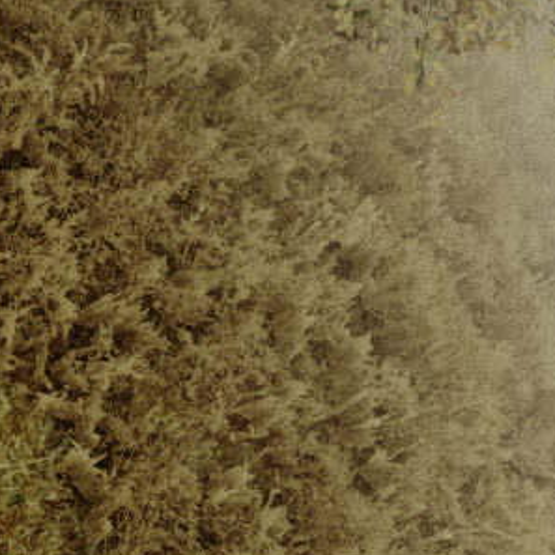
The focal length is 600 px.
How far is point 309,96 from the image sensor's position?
417 cm

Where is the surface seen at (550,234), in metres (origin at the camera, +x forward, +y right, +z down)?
(6.62, 3.02, -0.53)

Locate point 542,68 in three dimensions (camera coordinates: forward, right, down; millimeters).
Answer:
(3918, 1843, -1462)

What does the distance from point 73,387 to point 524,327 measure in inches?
158

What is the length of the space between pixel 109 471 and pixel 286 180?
234 centimetres

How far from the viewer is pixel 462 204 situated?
18.7 feet

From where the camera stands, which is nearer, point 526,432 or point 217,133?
point 217,133

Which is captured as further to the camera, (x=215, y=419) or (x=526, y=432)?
(x=526, y=432)

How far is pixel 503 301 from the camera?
238 inches

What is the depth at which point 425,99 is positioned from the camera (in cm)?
506

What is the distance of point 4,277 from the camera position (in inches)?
110

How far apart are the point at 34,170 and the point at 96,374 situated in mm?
1032

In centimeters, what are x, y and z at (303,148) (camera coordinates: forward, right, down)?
(456, 21, -103)

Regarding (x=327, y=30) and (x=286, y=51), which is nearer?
(x=286, y=51)

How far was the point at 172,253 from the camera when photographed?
12.1ft

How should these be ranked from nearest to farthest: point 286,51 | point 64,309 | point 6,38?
point 64,309, point 6,38, point 286,51

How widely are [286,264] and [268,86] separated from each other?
1547 millimetres

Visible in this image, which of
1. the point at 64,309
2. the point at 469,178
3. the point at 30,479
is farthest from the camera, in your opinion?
the point at 469,178

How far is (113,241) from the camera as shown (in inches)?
124

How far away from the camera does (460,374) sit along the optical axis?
4.48 metres

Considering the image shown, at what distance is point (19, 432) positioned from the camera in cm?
292

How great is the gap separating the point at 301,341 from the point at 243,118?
5.02 feet

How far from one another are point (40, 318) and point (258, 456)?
1.44m
